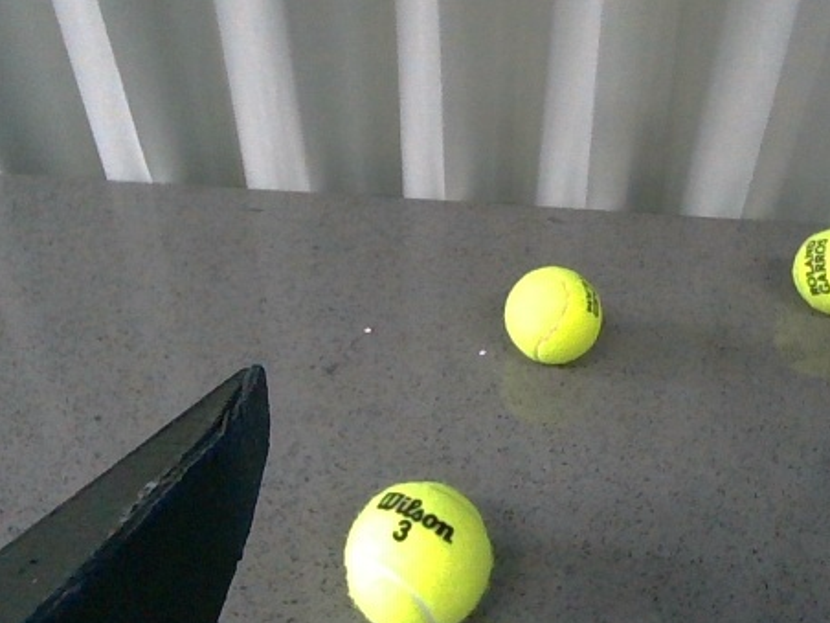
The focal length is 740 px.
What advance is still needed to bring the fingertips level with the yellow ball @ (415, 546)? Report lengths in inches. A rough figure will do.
about 5 inches
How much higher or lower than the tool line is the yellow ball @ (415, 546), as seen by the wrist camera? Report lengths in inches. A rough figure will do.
down by 8 inches
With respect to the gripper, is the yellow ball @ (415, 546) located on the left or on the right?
left
